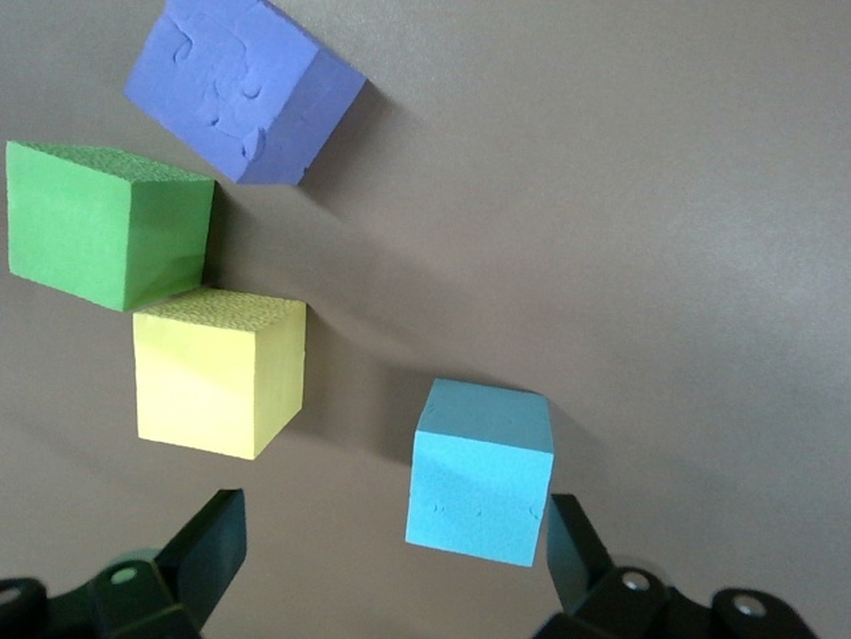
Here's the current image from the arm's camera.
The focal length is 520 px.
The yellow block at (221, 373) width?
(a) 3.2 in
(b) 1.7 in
(a) 3.2 in
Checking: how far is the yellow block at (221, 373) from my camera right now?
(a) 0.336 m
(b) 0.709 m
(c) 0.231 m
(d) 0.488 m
(c) 0.231 m
